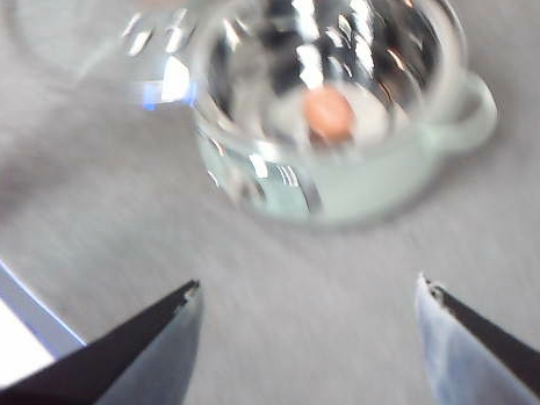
Prompt: Work out whether the spot at (286, 15) or the spot at (404, 383) is the more distant one. Reply in plain English.
Response: The spot at (286, 15), I'd say.

Prompt: The spot at (71, 16) nearer to the lens than the spot at (499, 102)?
Response: No

Prompt: i need the depth for the spot at (271, 84)
Reply in plain English.
Response: Roughly 20.5 inches.

Prompt: Roughly how far is the spot at (499, 102) from the spot at (286, 15) in the actual scene? Reply in plain English.
Response: Roughly 9.5 inches in a straight line.

Prompt: Given 30 inches, is the spot at (402, 260) nearer the camera than that?
Response: Yes

